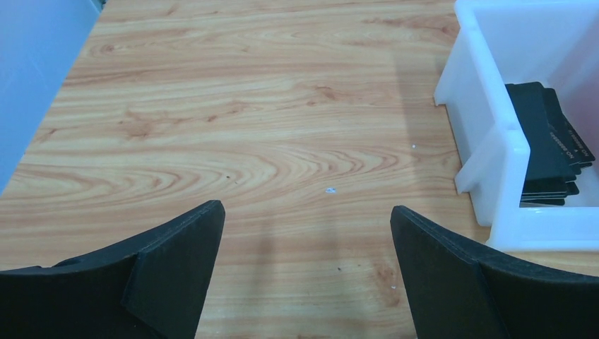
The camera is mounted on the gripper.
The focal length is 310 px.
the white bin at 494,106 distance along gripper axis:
2.6 in
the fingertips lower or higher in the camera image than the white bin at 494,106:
lower
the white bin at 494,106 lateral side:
right
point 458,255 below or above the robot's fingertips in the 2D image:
below
